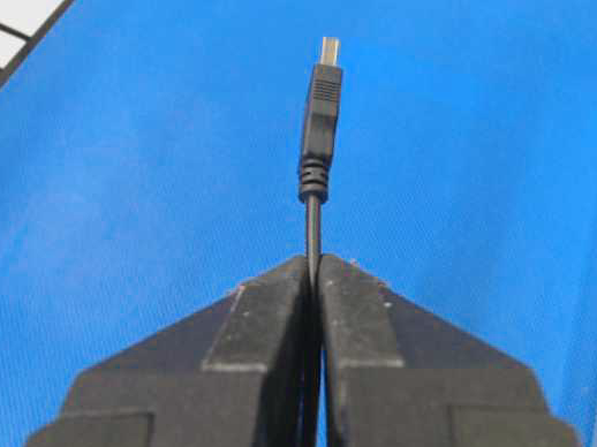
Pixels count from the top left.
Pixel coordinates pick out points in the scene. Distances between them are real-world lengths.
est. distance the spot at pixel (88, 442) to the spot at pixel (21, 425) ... 16.1 cm.
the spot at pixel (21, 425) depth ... 21.3 cm.
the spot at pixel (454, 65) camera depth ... 29.8 cm.
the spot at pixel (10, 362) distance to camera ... 22.3 cm.
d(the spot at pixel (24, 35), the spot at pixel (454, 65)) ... 17.1 cm.
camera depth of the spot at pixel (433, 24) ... 31.0 cm.
